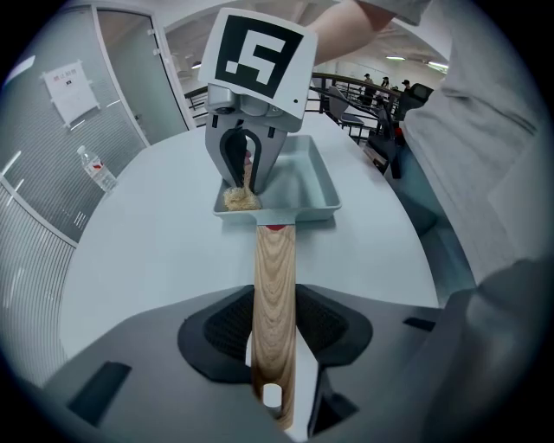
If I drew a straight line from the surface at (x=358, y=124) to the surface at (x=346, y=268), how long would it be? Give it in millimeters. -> roughly 1687 millimetres
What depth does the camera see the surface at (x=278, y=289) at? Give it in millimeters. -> roughly 97 millimetres
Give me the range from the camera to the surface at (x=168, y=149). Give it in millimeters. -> roughly 378 millimetres
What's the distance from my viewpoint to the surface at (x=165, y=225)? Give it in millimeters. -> roughly 195 millimetres
